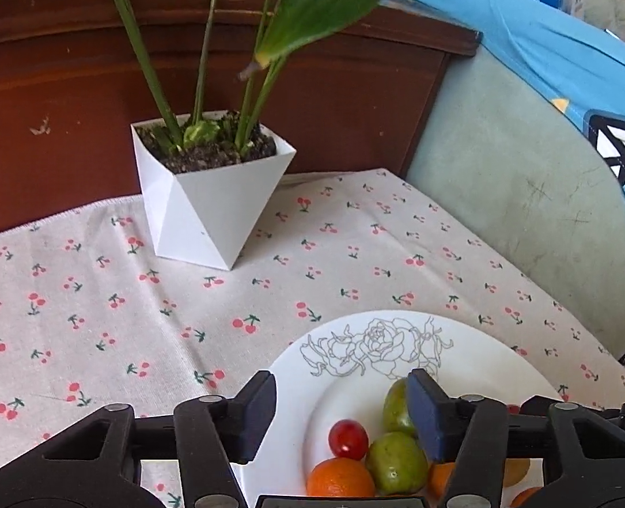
Q: How far away does the leafy plant located at <204, 201> sit from the point where this was shot? Give it in inches.
A: about 9.6 inches
Q: Say whether the spot at <398, 457> is located less than 3.1 inches from the camera that shot this.
A: no
Q: Is the spot at <621, 373> more remote from the camera than the cherry tomato located at <348, 439>?
A: yes
Q: What's the distance from my viewpoint to the white plate located at <487, 356>? Give it in inches.
A: about 10.1 inches
Q: Tell me if the green fruit located at <397, 463> is farther away than the brown wooden cabinet located at <170, 68>.
A: no
Q: Give the 3D distance separating the spot at <398, 457> and the cherry-print tablecloth located at <54, 310>. Give it in inches.
A: about 8.5 inches
Q: What's the extra depth of the spot at <487, 202> beyond the cherry-print tablecloth located at <54, 310>? Give it in inches.
A: about 7.6 inches
